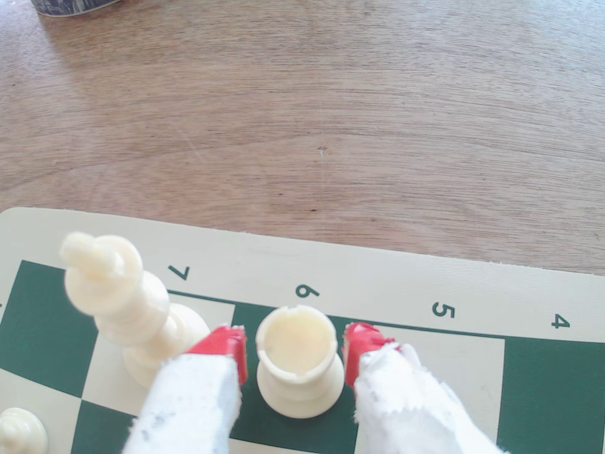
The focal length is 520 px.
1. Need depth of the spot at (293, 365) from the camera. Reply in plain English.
11.1 cm or so.
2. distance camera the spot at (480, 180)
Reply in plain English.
It's 15.9 cm away.
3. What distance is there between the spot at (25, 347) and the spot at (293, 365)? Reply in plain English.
Close to 8.5 cm.
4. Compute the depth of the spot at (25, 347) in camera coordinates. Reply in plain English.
Looks like 13.3 cm.
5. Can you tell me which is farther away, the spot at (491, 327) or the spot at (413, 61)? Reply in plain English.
the spot at (413, 61)
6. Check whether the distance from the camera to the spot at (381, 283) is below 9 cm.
No
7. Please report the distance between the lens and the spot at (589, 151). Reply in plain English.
It's roughly 16.5 cm from the lens.
